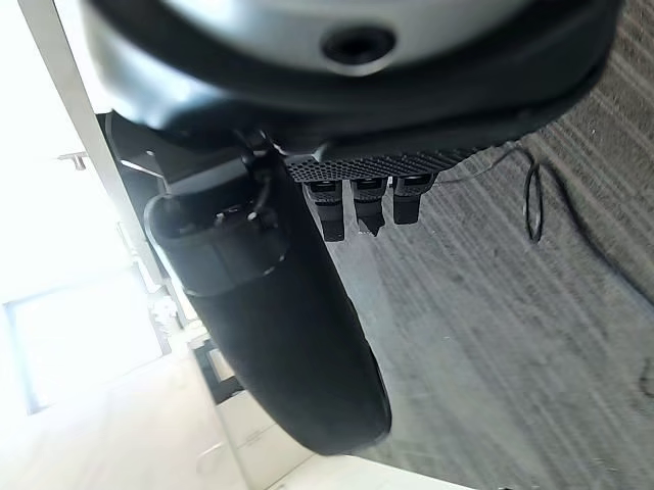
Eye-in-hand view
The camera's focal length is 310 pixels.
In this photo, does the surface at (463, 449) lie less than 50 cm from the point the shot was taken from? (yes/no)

No.

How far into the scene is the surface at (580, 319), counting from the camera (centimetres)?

That's 61.9 cm.

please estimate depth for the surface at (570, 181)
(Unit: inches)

The surface at (570, 181) sits about 22.0 in away.

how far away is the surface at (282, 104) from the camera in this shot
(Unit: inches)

It's 2.0 in away.

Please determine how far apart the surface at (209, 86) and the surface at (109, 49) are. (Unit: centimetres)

Around 1.4 cm, point to point.

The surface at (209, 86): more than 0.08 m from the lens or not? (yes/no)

No.

